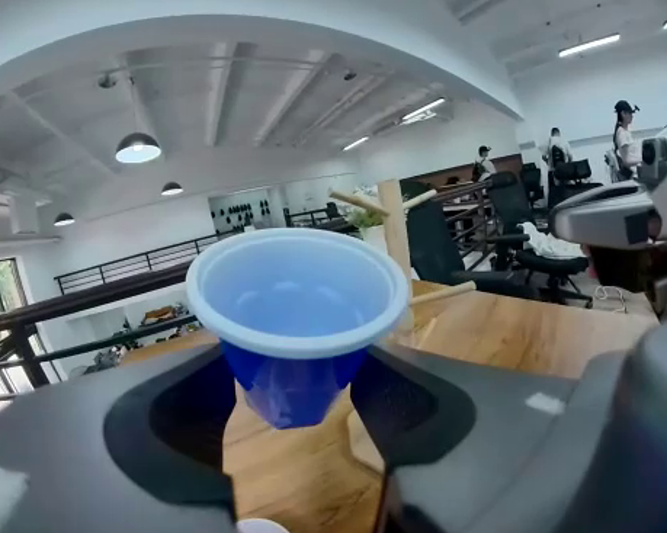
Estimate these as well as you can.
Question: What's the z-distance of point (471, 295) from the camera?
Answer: Roughly 60.9 cm from the viewpoint.

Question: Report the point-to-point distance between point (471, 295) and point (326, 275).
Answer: ~65.6 cm

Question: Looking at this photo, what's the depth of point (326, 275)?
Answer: Around 9.9 cm.

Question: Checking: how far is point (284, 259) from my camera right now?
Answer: It's about 9.5 cm away.

